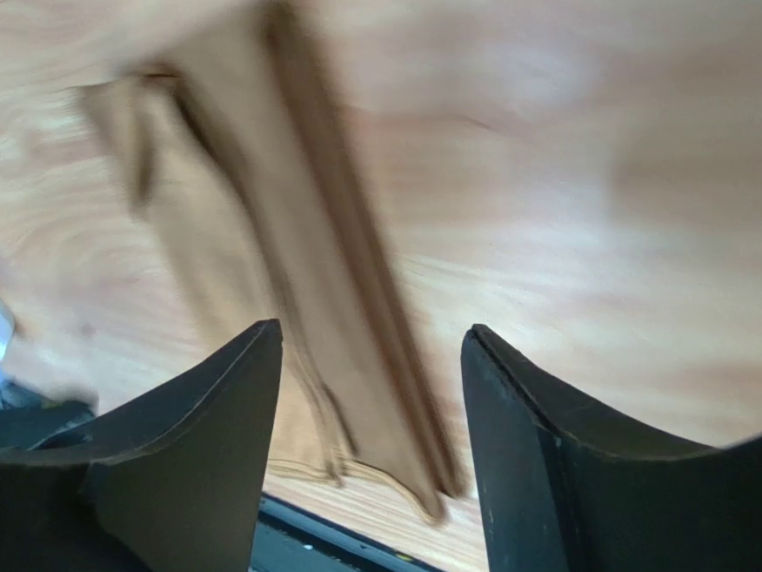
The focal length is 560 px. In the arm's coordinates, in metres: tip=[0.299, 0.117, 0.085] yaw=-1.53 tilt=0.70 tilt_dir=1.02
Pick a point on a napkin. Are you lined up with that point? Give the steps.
Napkin: pixel (265, 218)
Going straight down, the gripper lands at: (490, 229)
Gap right in the image ≈ -0.118 m
Gap up in the image ≈ -0.025 m
Image right, in the arm's axes = (cos(yaw), sin(yaw)) = (cos(-1.53), sin(-1.53)) = (0.041, -0.999)
Image up, in the arm's axes = (-sin(yaw), cos(yaw)) = (0.999, 0.041)
Move = gap right × image right + gap up × image up = -0.118 × (0.041, -0.999) + (-0.025) × (0.999, 0.041) = (-0.030, 0.117) m
New position = tip + move = (0.299, 0.117) + (-0.030, 0.117) = (0.269, 0.234) m
Distance to move = √((-0.030)² + 0.117²) = 0.121 m
Lined up (within 0.02 m)? 0.121 ≥ 0.02, so no
